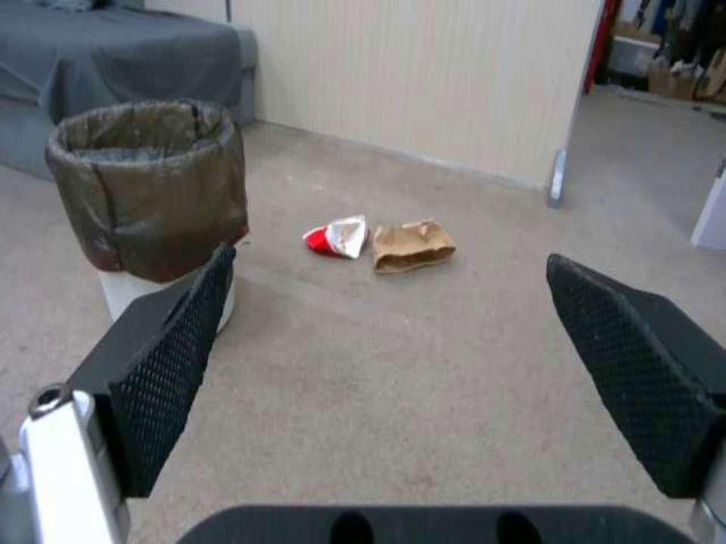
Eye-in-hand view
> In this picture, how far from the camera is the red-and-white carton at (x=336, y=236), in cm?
About 87.7 centimeters.
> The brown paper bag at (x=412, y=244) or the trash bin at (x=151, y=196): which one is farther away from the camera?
The brown paper bag.
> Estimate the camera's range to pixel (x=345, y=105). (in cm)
About 150.2 centimeters.
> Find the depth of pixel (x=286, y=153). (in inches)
About 54.7 inches.
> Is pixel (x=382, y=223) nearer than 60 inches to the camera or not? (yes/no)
Yes.
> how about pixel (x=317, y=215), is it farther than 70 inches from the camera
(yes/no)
No.
